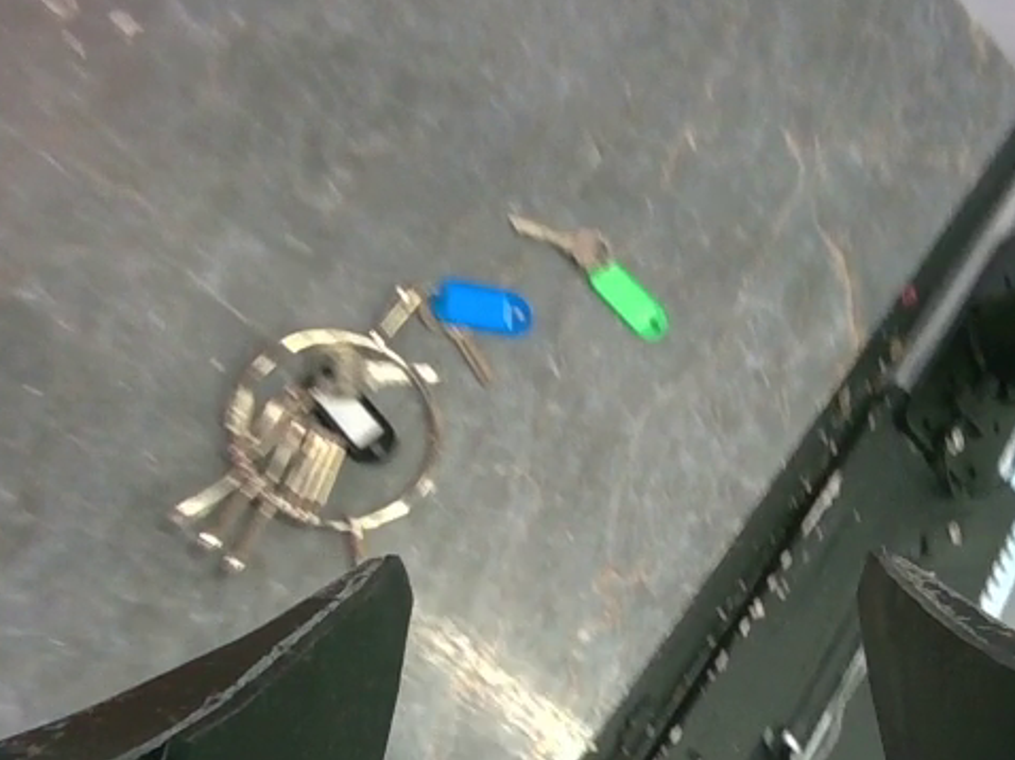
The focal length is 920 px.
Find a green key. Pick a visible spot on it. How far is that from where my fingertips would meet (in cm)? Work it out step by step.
Where the fingertips would meet: at (634, 571), depth ≈ 14.9 cm
Green key: at (627, 296), depth ≈ 46.2 cm
Ahead = object depth − fingertip depth = 46.2 − 14.9 = 31.3 cm
Right of the fingertips ≈ -0.7 cm
Down from the fingertips ≈ -9.9 cm
Straight-line distance = √(ahead² + right² + down²) = √(31.3² + (-0.7)² + (-9.9)²) = 32.8 cm
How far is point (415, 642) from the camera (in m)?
0.370
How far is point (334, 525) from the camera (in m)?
0.366
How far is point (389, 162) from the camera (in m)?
0.425
